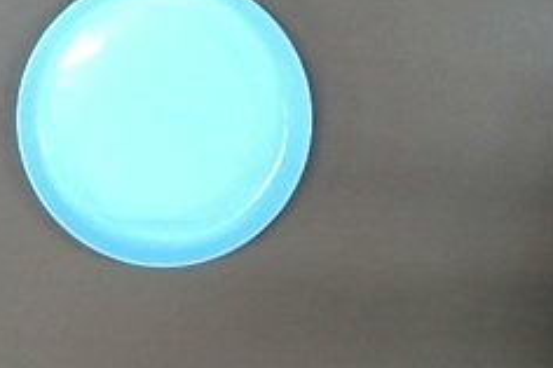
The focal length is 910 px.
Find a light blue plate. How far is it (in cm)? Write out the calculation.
Location: (162, 123)
Opposite edges: (17, 120), (312, 120)
Size in pixels = 312 - 17 = 295 px
Real size ~ 18.7 cm
Distance from the camera = focal length * real size / size in pixels = 910 * 18.7 / 295 = 57.7 cm
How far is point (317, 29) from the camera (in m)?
0.583
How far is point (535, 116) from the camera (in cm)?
58.8
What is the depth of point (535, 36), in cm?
58.3
